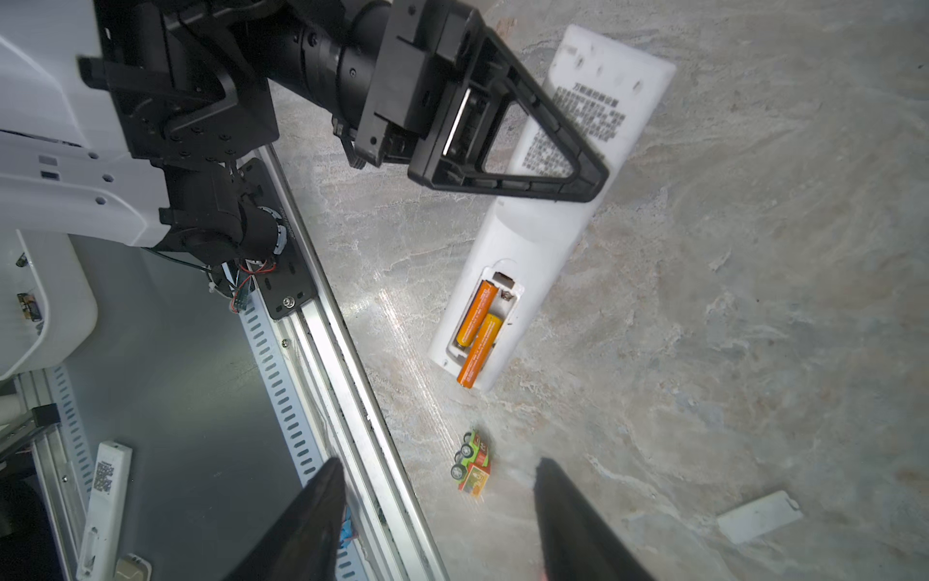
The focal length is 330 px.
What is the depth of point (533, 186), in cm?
15.5
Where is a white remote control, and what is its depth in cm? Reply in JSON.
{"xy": [543, 221], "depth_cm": 16.4}
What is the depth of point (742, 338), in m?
0.301
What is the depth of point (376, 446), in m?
0.389
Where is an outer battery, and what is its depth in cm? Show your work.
Position in the image: (480, 350)
Edges: (464, 386), (495, 316)
Size in the image = √((495 - 464)² + (386 - 316)²) = 77 px
Actual size ≈ 4.4 cm
Depth = focal length · actual size / size in the image = 330 · 4.4 / 77 = 18.9 cm
